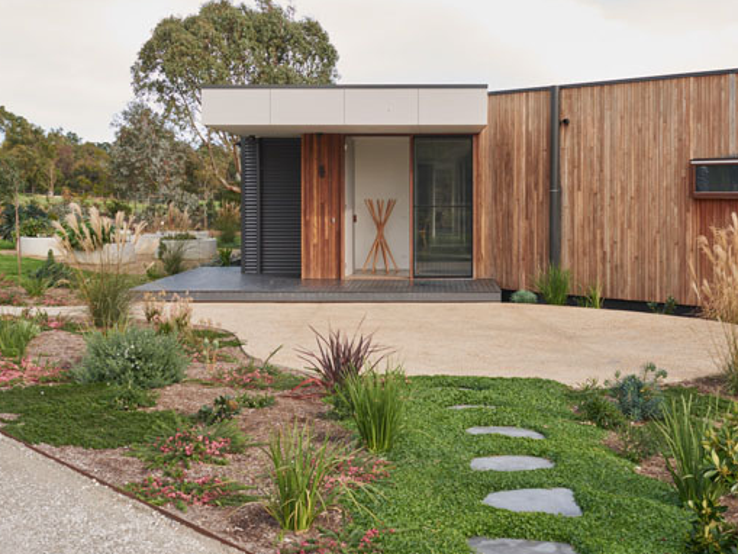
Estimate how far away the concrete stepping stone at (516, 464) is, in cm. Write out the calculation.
Endpoints: (470, 463), (553, 463)
Actual span ≈ 39.6 cm
Apparent span = 553 − 470 = 83 px
Focal length ≈ 660 px
Depth = focal length × actual span ÷ apparent span = 660 × 39.6 ÷ 83 = 314.9 cm
